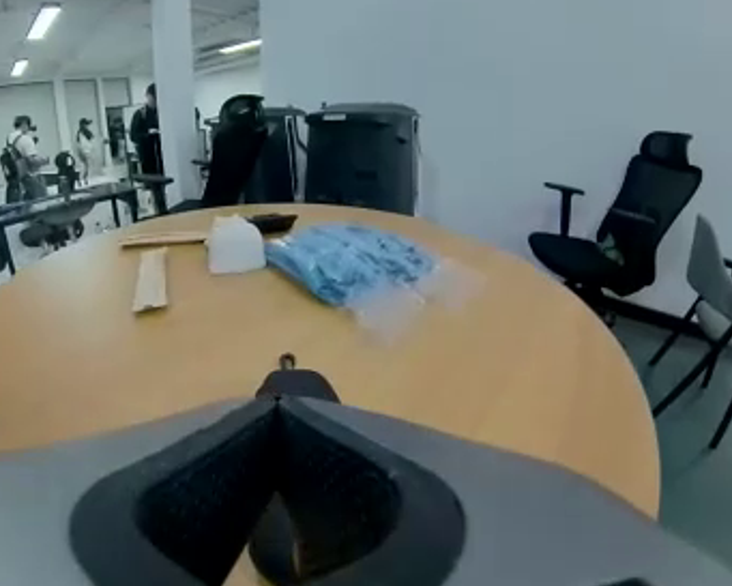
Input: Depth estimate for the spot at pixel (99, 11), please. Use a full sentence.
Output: Seen from the camera, the spot at pixel (99, 11) lies at a depth of 190.6 centimeters.
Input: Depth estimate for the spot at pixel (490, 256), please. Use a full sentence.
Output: Seen from the camera, the spot at pixel (490, 256) lies at a depth of 62.5 centimeters.
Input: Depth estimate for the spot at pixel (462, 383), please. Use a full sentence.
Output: Seen from the camera, the spot at pixel (462, 383) lies at a depth of 33.4 centimeters.
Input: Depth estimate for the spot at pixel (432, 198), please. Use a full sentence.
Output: Seen from the camera, the spot at pixel (432, 198) lies at a depth of 210.8 centimeters.
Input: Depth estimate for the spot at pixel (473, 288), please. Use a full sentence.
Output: Seen from the camera, the spot at pixel (473, 288) lies at a depth of 50.0 centimeters.
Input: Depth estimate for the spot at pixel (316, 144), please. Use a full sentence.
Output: Seen from the camera, the spot at pixel (316, 144) lies at a depth of 157.1 centimeters.
